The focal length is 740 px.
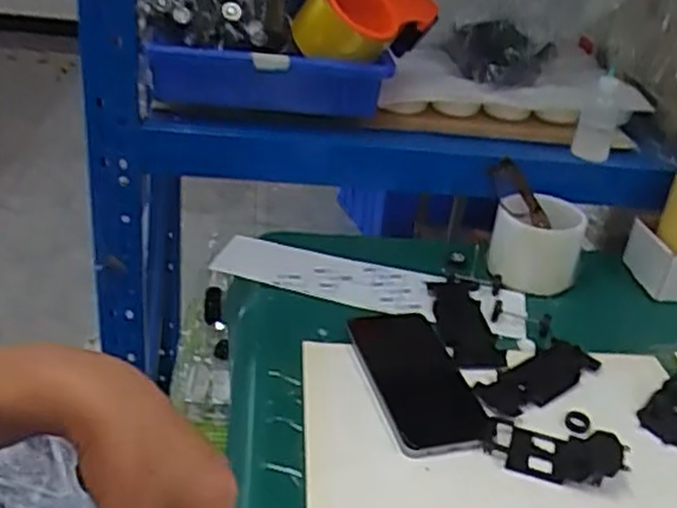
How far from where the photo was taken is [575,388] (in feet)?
1.973

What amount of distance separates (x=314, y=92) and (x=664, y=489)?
472 mm

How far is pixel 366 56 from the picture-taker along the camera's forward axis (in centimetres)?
77.8

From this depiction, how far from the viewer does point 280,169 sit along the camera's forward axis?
76.8cm

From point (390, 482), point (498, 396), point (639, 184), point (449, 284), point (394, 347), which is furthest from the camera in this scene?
point (639, 184)

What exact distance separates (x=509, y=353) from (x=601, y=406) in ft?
0.294

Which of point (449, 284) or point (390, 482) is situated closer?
point (390, 482)

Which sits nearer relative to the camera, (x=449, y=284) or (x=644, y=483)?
(x=644, y=483)

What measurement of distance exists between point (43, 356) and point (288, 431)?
0.673 ft

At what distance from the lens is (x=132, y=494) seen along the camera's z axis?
371 millimetres

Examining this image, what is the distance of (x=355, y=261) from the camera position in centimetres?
75.4

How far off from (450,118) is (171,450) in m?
0.558

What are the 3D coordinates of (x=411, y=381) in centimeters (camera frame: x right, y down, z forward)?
(6.1, 10.6, 62.0)

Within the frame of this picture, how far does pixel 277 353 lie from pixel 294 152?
0.778ft

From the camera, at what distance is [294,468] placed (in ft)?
1.657

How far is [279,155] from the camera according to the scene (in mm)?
765

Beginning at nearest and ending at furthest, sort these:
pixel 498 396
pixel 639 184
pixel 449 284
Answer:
pixel 498 396
pixel 449 284
pixel 639 184

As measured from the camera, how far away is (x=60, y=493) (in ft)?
3.579

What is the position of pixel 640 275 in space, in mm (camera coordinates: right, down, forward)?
(312, 23, 751)

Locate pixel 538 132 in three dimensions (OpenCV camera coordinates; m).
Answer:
(0.223, -0.135, 0.819)

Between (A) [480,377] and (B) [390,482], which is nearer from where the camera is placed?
(B) [390,482]

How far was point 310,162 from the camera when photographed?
775 millimetres

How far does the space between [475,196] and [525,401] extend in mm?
292
